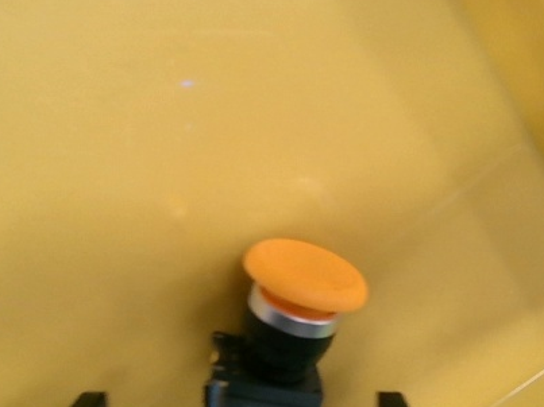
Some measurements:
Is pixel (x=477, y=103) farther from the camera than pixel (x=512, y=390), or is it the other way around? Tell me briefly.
Probably pixel (x=512, y=390).
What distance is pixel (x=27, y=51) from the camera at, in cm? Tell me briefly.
Close to 15.2 cm.
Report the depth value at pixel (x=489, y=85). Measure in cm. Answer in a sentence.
It's 17.4 cm away.
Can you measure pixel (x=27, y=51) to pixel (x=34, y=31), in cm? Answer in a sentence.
I'd say 0.6 cm.
